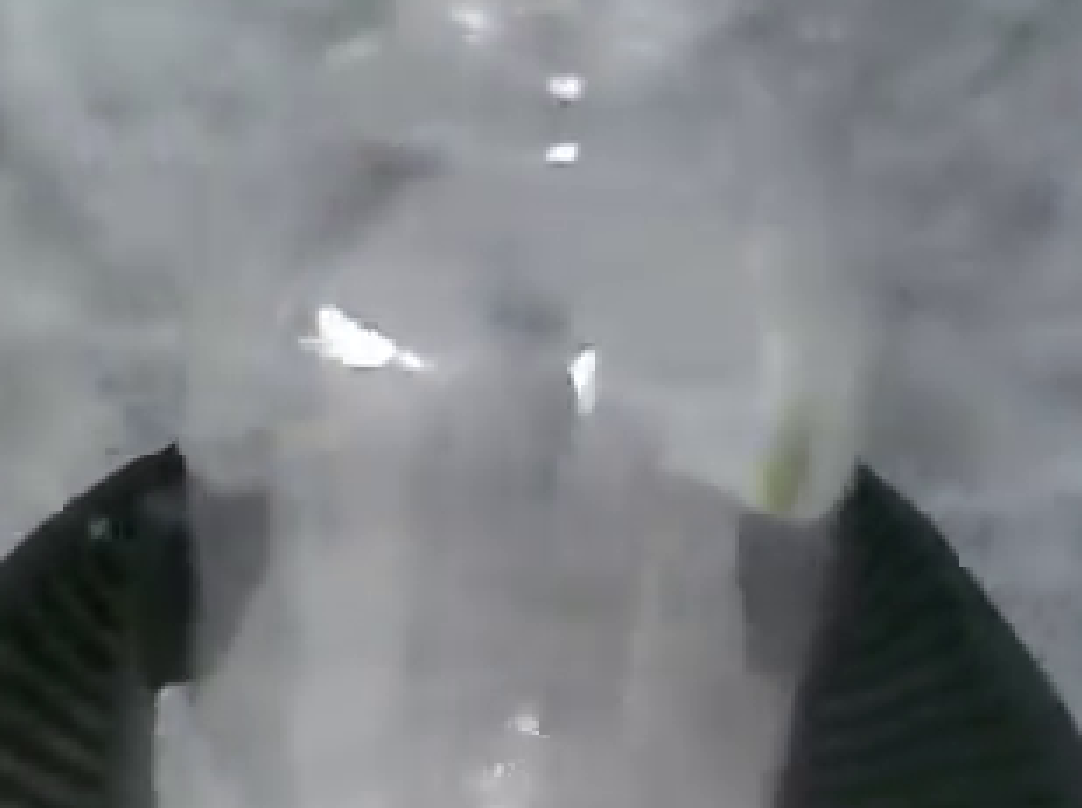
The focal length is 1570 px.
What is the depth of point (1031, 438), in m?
0.126
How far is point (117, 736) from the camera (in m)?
0.099
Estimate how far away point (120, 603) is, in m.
0.109
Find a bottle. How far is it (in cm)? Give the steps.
Location: (530, 337)
Endpoints: (192, 406), (853, 429)
Size in the image = √((853 - 192)² + (429 - 406)²) = 661 px
Real size ≈ 5.1 cm
Distance = focal length · real size / size in the image = 1570 · 5.1 / 661 = 12.1 cm
